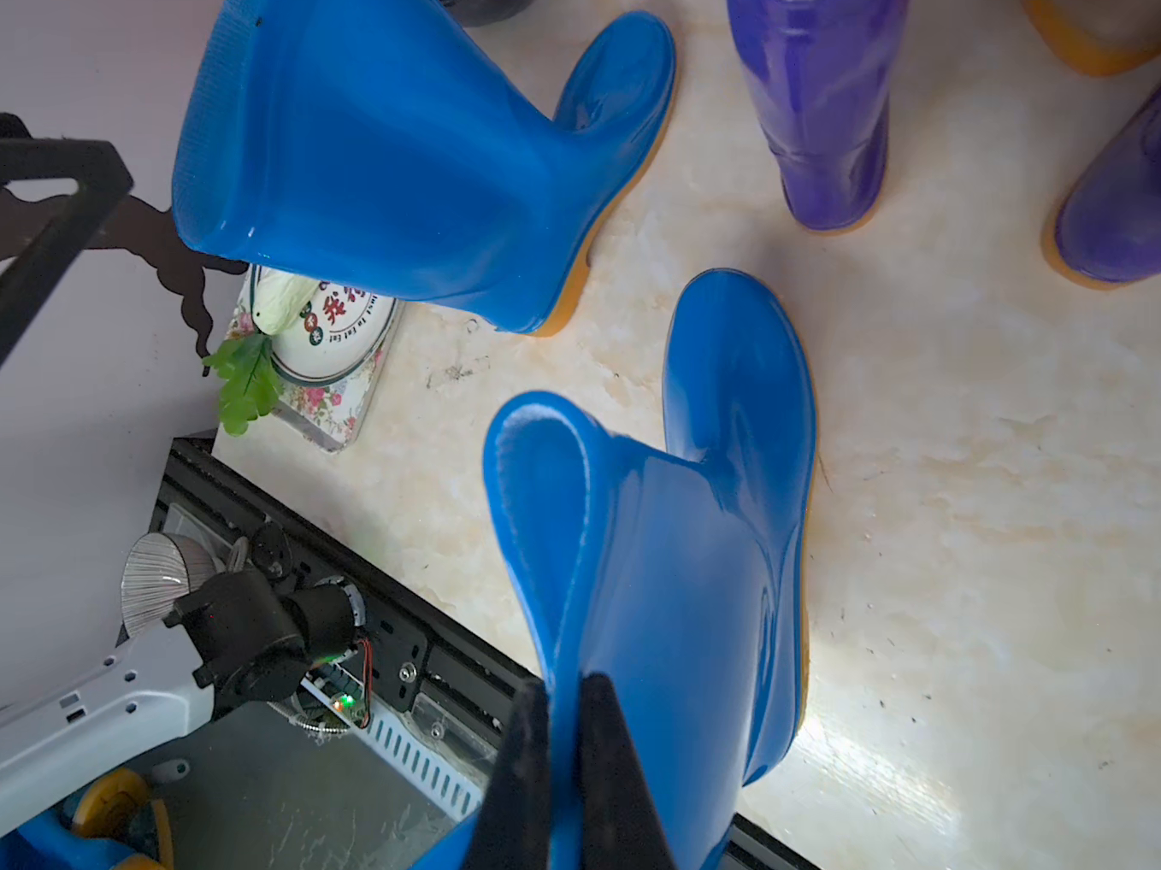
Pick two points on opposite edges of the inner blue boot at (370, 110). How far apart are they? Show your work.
Real size ≈ 26.4 cm
Endpoints: (209, 45), (611, 207)
Size in the image = √((611 - 209)² + (207 - 45)²) = 433 px
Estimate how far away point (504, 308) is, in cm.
41.1
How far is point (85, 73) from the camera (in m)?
0.514
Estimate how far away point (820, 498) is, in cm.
38.0
